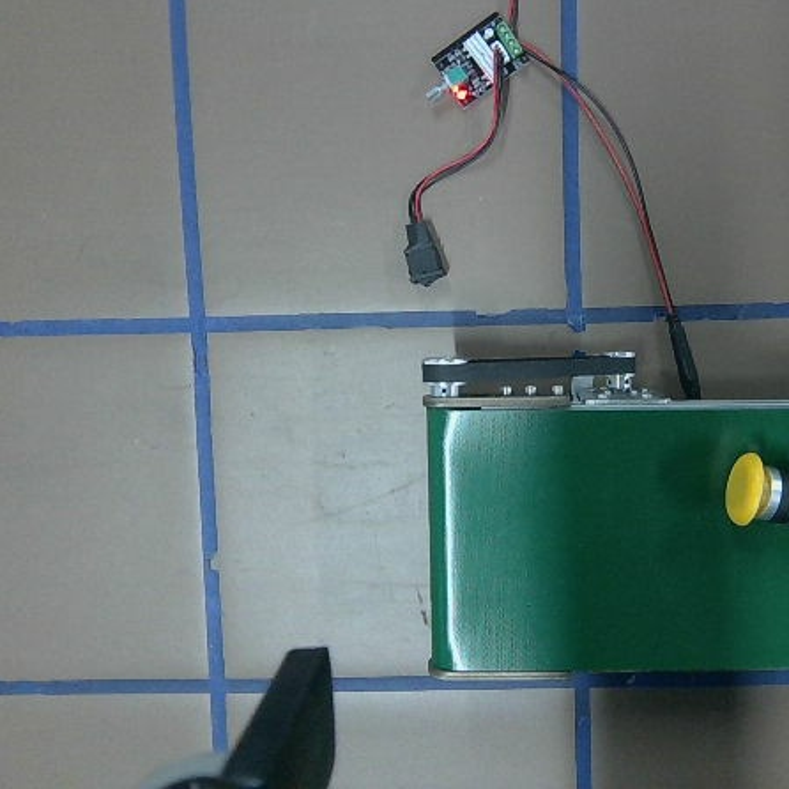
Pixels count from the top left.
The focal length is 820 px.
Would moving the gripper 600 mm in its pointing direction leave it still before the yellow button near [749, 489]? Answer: Nope.
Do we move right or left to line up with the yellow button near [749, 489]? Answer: Right.
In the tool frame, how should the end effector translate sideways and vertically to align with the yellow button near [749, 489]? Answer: 111 mm right / 38 mm down.
